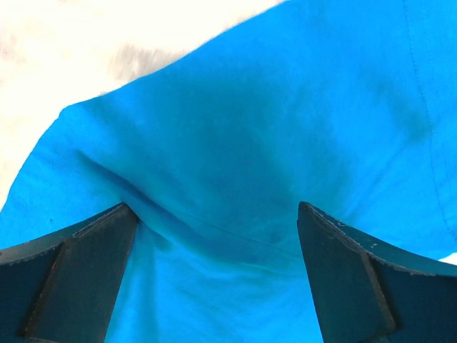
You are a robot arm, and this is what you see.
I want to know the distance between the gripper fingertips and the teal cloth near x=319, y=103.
3 inches.

